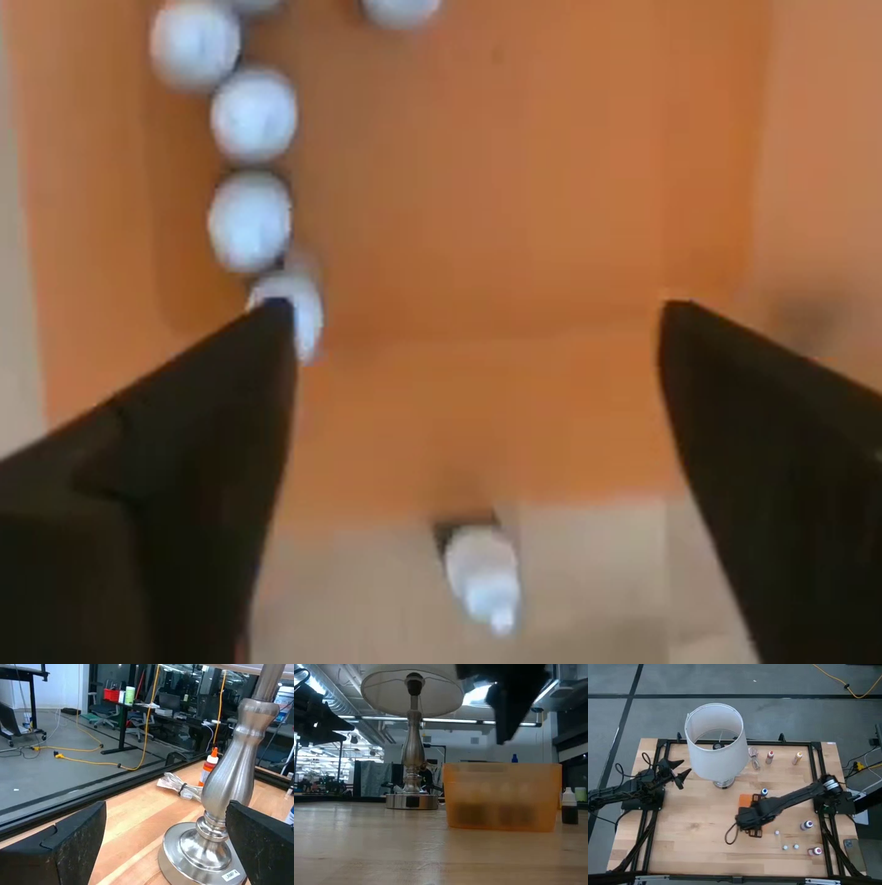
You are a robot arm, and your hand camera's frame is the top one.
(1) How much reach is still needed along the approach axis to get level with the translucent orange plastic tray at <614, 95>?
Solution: About 11.6 cm.
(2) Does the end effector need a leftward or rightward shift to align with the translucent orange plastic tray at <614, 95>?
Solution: Right.
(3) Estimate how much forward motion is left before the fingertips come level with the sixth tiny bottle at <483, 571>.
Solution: About 5.8 cm.
